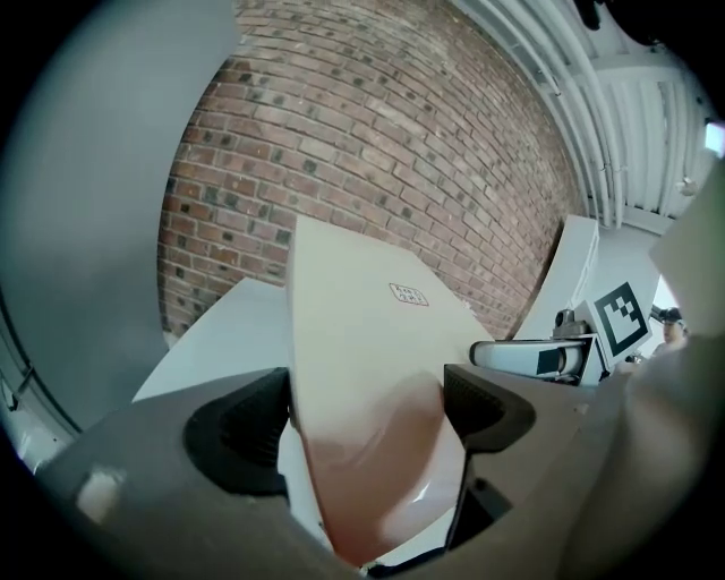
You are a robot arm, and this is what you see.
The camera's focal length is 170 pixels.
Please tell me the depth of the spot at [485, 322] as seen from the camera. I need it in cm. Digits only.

97.4

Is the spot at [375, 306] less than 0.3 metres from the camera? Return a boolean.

True

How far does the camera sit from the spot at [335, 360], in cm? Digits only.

8.2

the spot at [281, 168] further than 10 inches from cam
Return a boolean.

True

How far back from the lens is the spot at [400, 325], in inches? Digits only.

4.5

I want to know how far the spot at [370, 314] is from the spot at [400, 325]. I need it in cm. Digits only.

2.2

